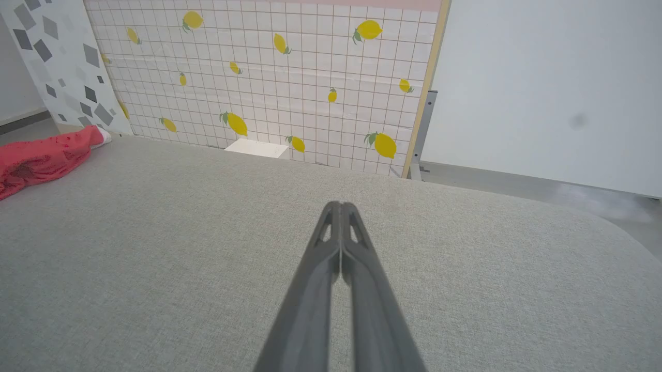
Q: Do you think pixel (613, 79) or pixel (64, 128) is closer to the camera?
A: pixel (613, 79)
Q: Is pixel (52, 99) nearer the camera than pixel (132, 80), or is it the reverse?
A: pixel (132, 80)
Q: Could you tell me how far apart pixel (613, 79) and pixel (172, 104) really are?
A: 63.9 in
